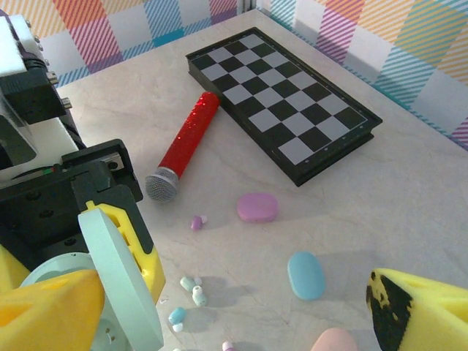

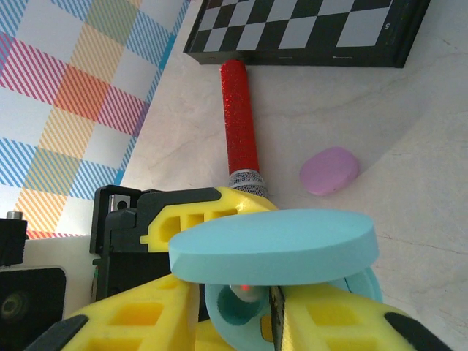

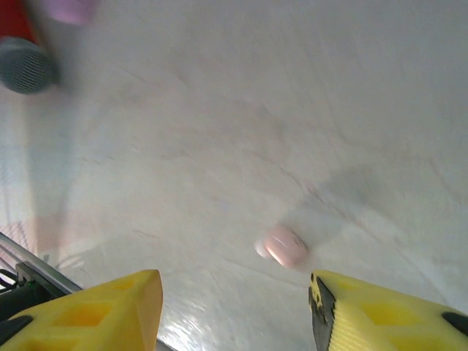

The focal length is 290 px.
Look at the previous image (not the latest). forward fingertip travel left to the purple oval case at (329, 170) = 197 millimeters
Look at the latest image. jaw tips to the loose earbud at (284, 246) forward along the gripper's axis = 46 millimeters
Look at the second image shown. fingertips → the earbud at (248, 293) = 6 millimeters
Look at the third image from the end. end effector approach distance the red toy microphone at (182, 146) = 371 millimeters
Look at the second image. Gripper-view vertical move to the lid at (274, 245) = up
